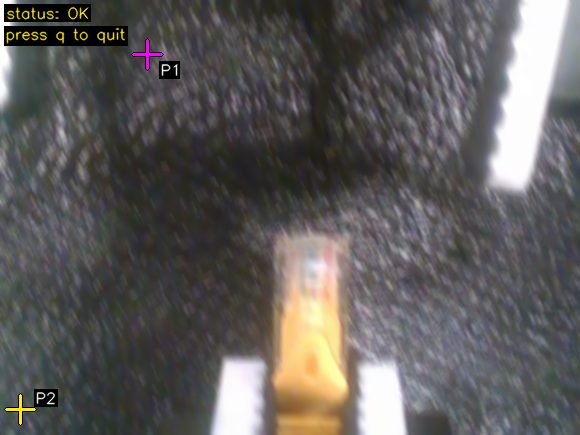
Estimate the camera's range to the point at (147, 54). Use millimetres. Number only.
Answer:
458
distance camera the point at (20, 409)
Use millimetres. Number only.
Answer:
436
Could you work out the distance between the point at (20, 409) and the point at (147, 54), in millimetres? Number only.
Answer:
195
